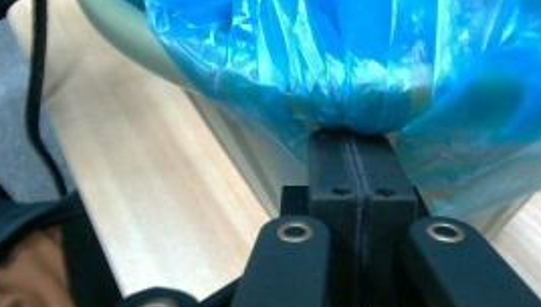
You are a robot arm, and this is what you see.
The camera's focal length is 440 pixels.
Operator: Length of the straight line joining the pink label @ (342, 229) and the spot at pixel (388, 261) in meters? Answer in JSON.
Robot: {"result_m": null}
